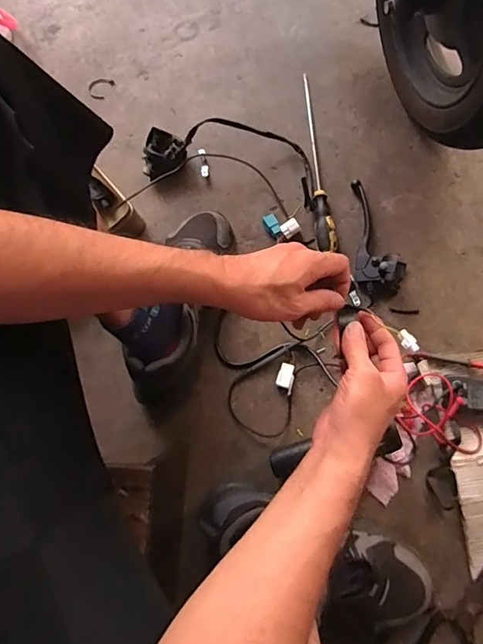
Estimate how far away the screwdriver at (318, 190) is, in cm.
72.6
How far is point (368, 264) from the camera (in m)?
0.637
